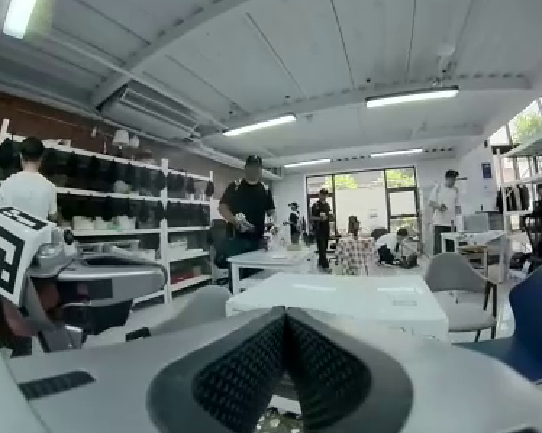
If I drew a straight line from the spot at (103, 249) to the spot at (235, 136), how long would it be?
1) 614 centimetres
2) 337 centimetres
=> 2
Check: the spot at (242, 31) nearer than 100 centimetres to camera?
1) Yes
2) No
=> 2
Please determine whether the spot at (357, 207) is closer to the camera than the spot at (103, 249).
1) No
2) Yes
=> 1
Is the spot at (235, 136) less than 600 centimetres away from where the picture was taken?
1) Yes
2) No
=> 1
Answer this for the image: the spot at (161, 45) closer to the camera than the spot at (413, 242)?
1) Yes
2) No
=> 1
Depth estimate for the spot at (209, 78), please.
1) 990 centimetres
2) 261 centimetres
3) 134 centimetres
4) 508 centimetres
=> 2
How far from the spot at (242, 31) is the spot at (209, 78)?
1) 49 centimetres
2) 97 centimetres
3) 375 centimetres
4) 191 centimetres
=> 2
